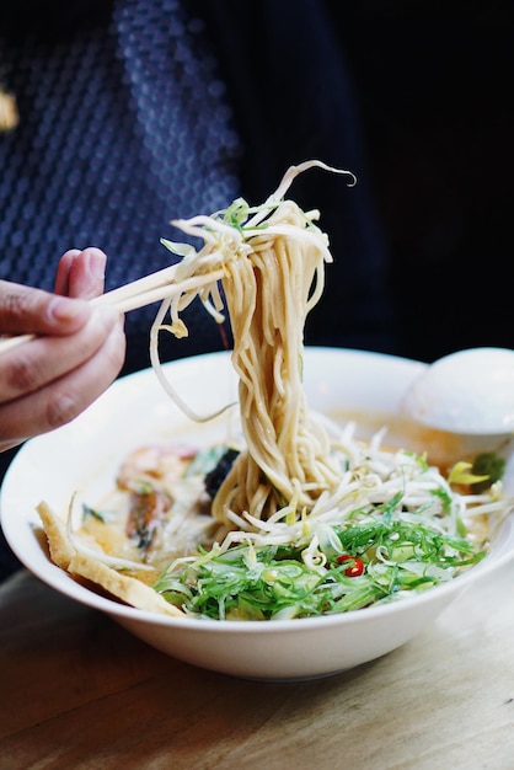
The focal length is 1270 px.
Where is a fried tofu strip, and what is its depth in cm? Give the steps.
Pixel: (100, 570)
Edges: (37, 511), (182, 616)
Size in pixels = √((182 - 37)² + (616 - 511)²) = 179 px
Physical size ≈ 6.8 cm
Distance from the camera = focal length · physical size / size in pixels = 1270 · 6.8 / 179 = 48.2 cm
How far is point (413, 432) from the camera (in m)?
0.628
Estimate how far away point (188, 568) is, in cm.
50.8
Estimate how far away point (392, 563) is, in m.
0.499
